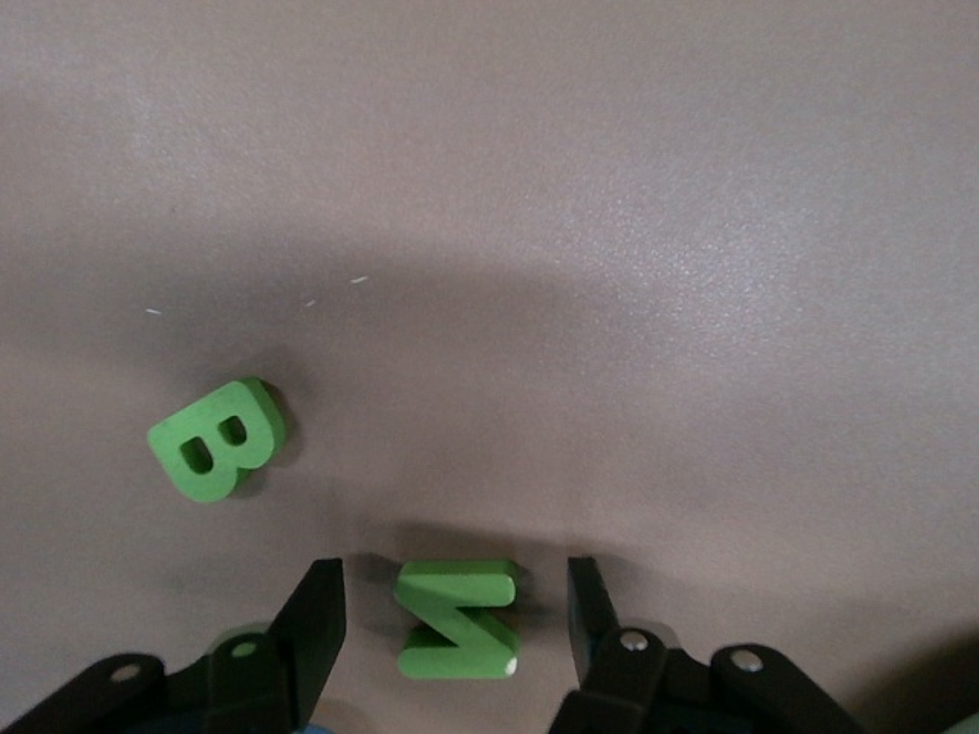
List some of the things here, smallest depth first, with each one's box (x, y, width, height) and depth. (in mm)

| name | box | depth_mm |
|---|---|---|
| green foam letter | [148, 378, 138, 125] | 150 |
| green foam letter | [395, 560, 124, 119] | 153 |

